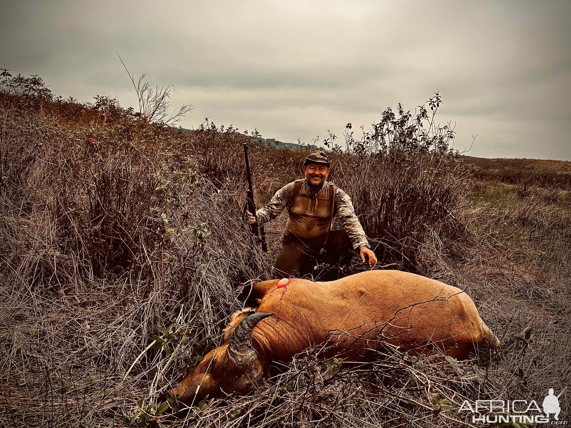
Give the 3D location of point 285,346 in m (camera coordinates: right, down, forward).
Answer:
(0.00, 1.01, 2.42)

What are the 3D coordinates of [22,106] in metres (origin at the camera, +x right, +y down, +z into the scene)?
(-6.04, -2.46, 7.34)

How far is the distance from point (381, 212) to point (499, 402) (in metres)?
2.62

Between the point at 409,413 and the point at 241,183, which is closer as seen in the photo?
the point at 409,413

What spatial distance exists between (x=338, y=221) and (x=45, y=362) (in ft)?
12.4

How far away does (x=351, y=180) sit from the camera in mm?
5223

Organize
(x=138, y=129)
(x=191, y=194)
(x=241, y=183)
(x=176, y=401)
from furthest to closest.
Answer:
(x=241, y=183) → (x=138, y=129) → (x=191, y=194) → (x=176, y=401)

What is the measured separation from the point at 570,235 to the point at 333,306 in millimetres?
6028

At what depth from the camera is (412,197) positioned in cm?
471

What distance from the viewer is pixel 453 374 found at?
95.7 inches

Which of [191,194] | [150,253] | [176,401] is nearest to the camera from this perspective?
[176,401]

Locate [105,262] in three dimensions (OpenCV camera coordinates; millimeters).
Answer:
(-1873, 503, 3326)

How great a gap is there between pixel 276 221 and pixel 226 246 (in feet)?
7.79

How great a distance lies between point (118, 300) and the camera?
3020mm

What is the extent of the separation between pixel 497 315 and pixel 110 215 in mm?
4163

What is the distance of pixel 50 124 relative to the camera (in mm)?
6113

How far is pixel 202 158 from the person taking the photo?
6.19 metres

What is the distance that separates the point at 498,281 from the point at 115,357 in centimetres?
461

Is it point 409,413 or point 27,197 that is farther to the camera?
point 27,197

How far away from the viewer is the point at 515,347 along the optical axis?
2.83 meters

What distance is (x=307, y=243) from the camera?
4480 millimetres

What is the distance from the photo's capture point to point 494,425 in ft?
6.13

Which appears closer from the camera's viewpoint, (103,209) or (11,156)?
(103,209)
